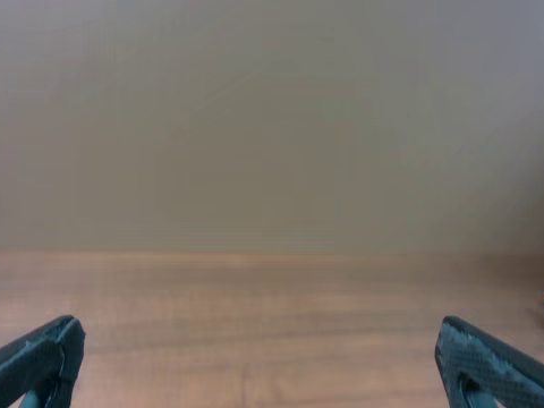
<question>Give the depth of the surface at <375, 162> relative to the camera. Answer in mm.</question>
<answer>about 654 mm</answer>
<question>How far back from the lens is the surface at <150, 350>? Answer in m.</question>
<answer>about 0.410 m</answer>
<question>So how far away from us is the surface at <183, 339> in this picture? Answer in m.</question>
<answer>about 0.434 m</answer>
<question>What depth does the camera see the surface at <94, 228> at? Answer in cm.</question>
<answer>about 59.4 cm</answer>
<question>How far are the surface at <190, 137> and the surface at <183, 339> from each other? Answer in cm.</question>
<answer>about 30.1 cm</answer>
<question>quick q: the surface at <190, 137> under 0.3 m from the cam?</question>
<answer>no</answer>
